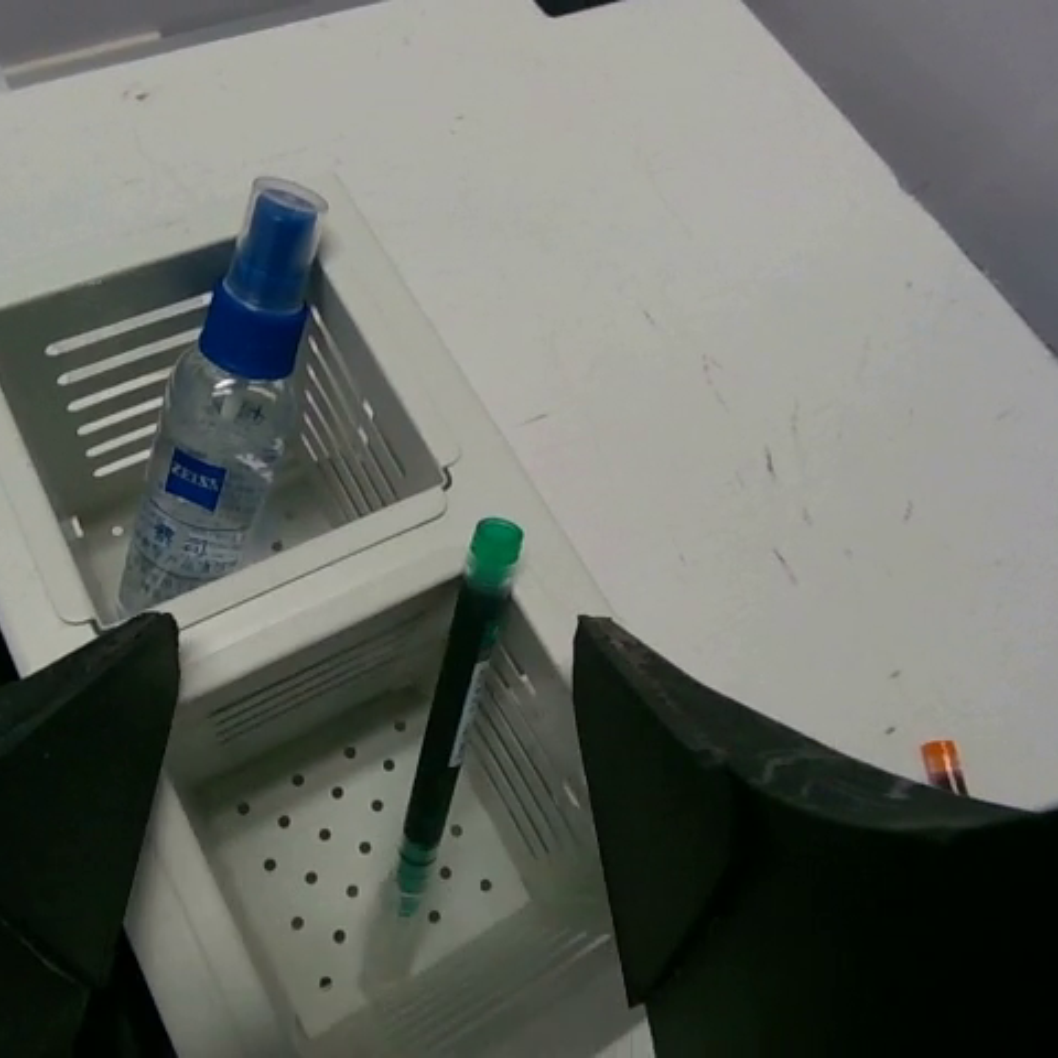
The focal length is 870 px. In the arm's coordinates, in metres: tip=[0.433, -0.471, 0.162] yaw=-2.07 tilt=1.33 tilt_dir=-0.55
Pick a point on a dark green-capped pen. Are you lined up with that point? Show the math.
Dark green-capped pen: at (452, 708)
Going straight down, the gripper lands at: (317, 762)
Gap right in the image ≈ 0.023 m
Gap up in the image ≈ -0.003 m
Image right, in the arm's axes = (cos(yaw), sin(yaw)) = (cos(-2.07), sin(-2.07)) = (-0.479, -0.878)
Image up, in the arm's axes = (-sin(yaw), cos(yaw)) = (0.878, -0.479)
Move = gap right × image right + gap up × image up = 0.023 × (-0.479, -0.878) + (-0.003) × (0.878, -0.479) = (-0.014, -0.019) m
Goal = tip + move = (0.433, -0.471) + (-0.014, -0.019) = (0.419, -0.490) m
Distance to move = √((-0.014)² + (-0.019)²) = 0.024 m
Lined up (within 0.02 m)? 0.024 ≥ 0.02, so no
